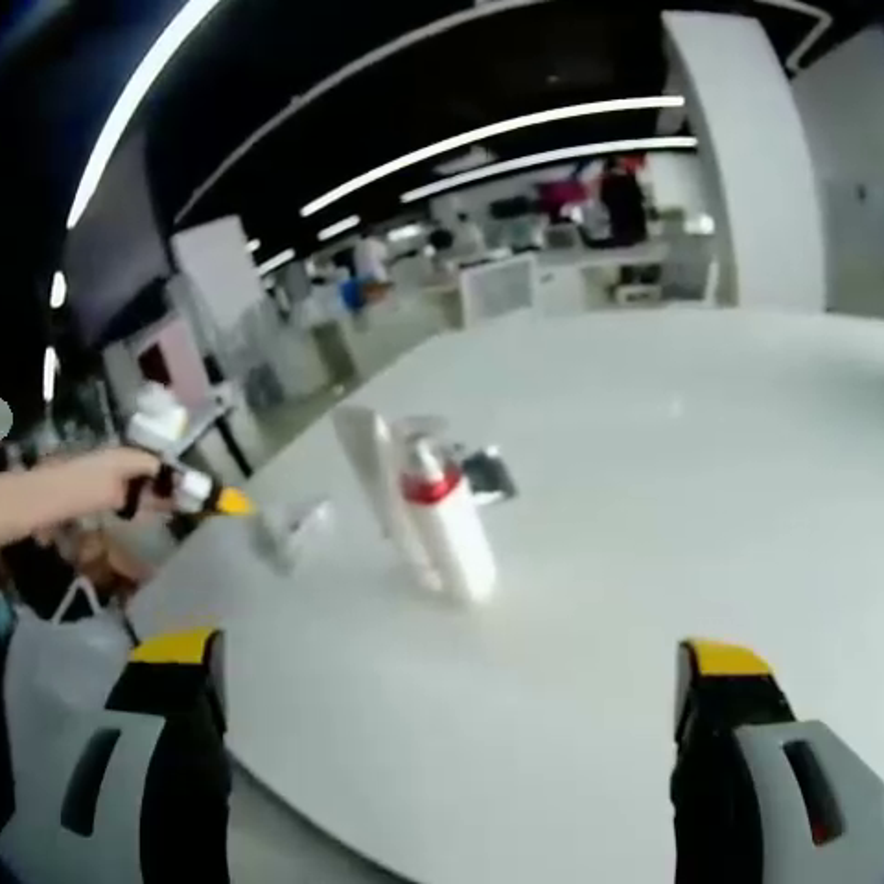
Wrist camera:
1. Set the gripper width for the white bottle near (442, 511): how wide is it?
approx. 0.048 m
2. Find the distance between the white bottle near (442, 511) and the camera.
approx. 0.266 m
